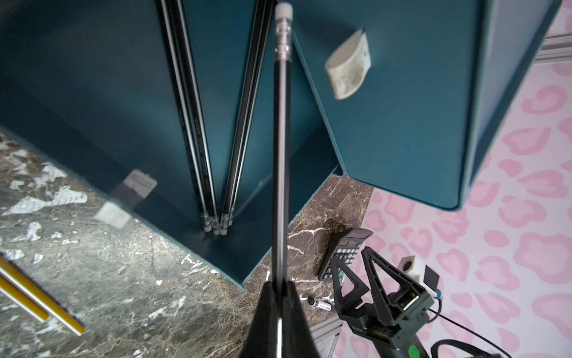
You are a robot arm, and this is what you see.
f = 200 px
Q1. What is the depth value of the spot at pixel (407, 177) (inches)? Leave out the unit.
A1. 4.7

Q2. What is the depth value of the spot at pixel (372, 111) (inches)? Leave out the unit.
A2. 4.2

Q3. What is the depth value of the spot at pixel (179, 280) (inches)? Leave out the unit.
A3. 10.4

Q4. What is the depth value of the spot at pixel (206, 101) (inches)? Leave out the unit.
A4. 6.2

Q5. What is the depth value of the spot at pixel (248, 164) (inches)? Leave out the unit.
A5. 7.6

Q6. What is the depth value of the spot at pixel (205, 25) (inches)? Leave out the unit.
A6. 5.6

